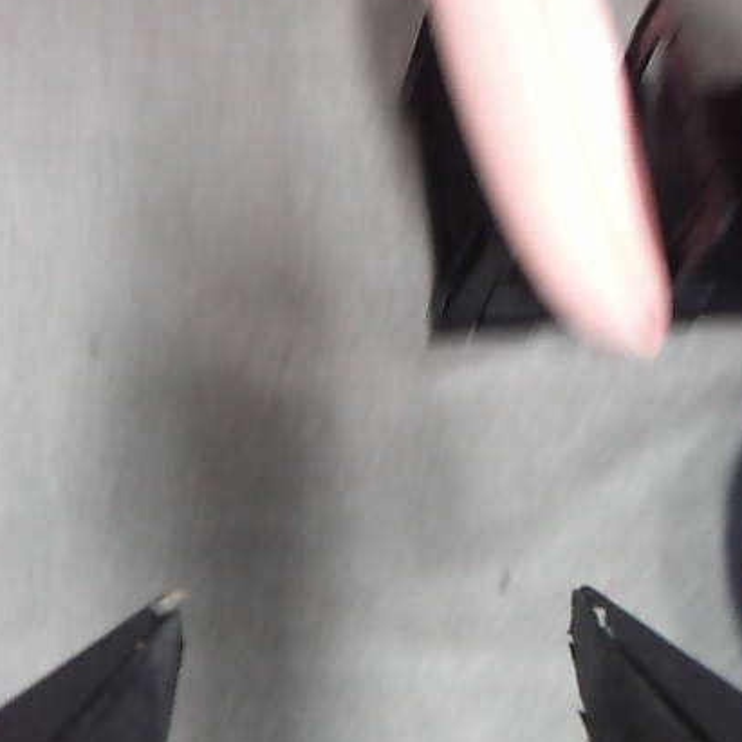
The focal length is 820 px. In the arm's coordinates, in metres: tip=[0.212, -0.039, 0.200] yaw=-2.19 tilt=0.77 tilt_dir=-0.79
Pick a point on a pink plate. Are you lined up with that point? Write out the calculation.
Pink plate: pixel (546, 157)
Where the gripper would land, going straight down: (300, 704)
Error right in the image ≈ 0.052 m
Error up in the image ≈ 0.130 m
Image right, in the arm's axes = (cos(yaw), sin(yaw)) = (cos(-2.19), sin(-2.19)) = (-0.580, -0.814)
Image up, in the arm's axes = (-sin(yaw), cos(yaw)) = (0.814, -0.580)
Move = error right × image right + error up × image up = 0.052 × (-0.580, -0.814) + 0.130 × (0.814, -0.580) = (0.076, -0.118) m
Goal = tip + move = (0.212, -0.039) + (0.076, -0.118) = (0.288, -0.157) m
Distance to move = √(0.076² + (-0.118)²) = 0.140 m
Lined up (within 0.02 m)? 0.140 ≥ 0.02, so no
